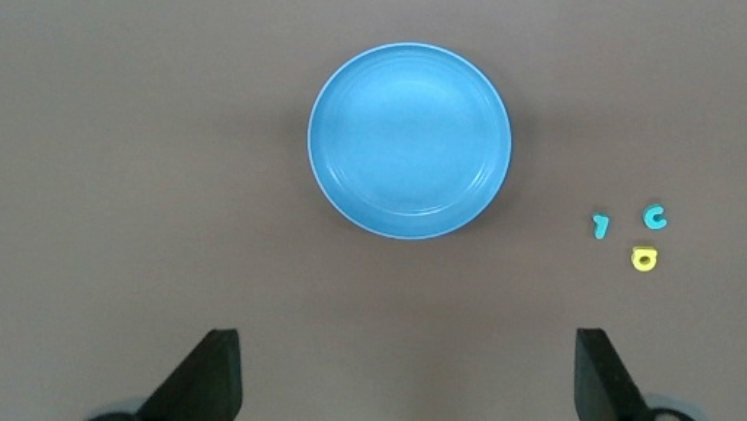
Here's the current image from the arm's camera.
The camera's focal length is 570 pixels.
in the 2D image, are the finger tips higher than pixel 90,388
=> yes
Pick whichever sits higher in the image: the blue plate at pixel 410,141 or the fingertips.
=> the blue plate at pixel 410,141
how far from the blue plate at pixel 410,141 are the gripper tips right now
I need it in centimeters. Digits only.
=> 41.3
